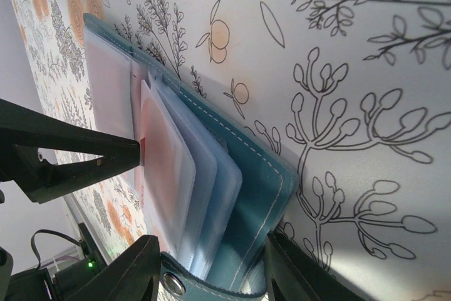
the card holder seen at [269, 175] horizontal side vs hand	right
hand-cam up/down offset from the gripper's centerline to the card holder seen at [269, 175] (inches)	up: 1.2
